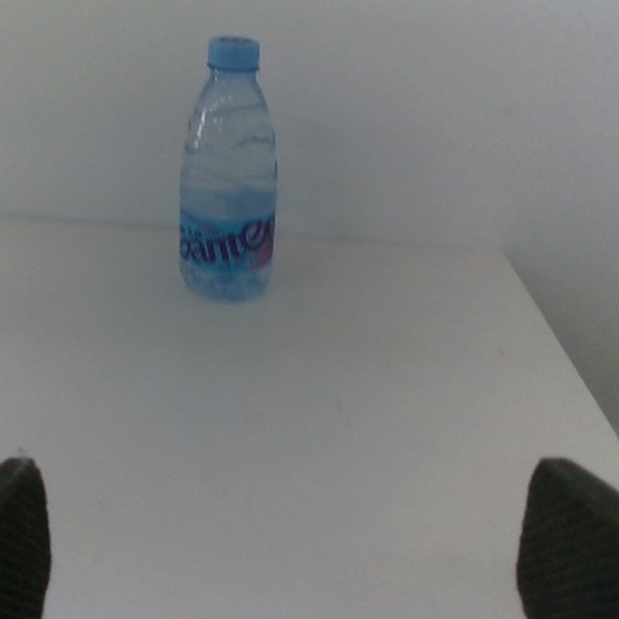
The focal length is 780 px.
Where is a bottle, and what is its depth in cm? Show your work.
Location: (231, 169)
Edge pixels: (226, 300), (231, 37)
Size in the image = √((231 - 226)² + (300 - 37)²) = 263 px
True size ≈ 17.1 cm
Depth = focal length · true size / size in the image = 780 · 17.1 / 263 = 50.7 cm
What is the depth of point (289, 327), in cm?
51.6
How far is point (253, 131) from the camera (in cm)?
49.6
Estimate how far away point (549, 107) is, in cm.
59.4
